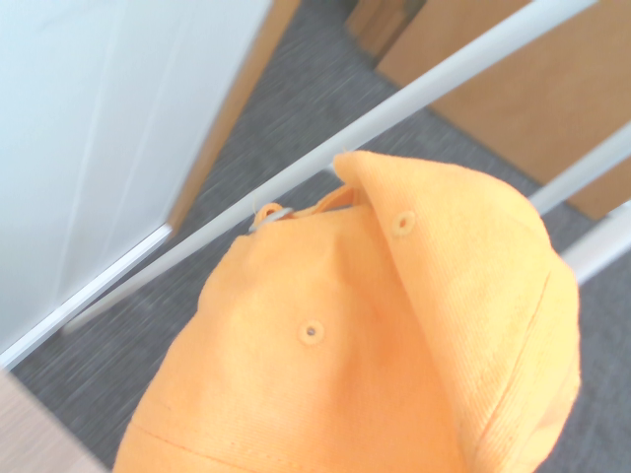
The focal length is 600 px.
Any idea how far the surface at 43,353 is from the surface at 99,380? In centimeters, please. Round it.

The surface at 43,353 and the surface at 99,380 are 11 cm apart.

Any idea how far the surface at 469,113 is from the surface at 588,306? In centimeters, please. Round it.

The surface at 469,113 and the surface at 588,306 are 66 cm apart.

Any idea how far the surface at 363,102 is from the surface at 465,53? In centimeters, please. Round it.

The surface at 363,102 and the surface at 465,53 are 137 cm apart.

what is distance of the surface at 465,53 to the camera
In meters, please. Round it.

From the lens, the surface at 465,53 is about 0.35 m away.

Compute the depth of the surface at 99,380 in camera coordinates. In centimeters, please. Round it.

In camera coordinates, the surface at 99,380 has a depth of 109 cm.

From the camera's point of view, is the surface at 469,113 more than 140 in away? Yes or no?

no

